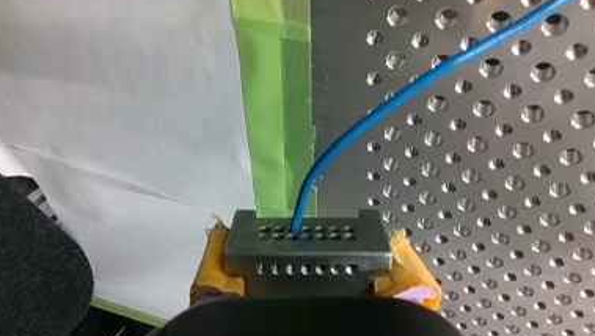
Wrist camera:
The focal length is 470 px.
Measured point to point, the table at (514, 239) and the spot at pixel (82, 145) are 32.2 centimetres apart.
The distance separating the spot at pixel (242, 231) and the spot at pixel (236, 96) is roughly 15.4 centimetres.
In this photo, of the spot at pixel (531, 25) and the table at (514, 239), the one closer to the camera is the spot at pixel (531, 25).
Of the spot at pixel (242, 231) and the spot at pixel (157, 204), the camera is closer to the spot at pixel (242, 231).
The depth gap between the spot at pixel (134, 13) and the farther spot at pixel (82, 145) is 11.8 centimetres.
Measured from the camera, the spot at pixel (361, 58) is 22.3 centimetres away.
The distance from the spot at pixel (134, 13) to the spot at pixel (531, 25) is 20.0 centimetres.
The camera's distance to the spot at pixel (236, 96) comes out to 26.9 centimetres.
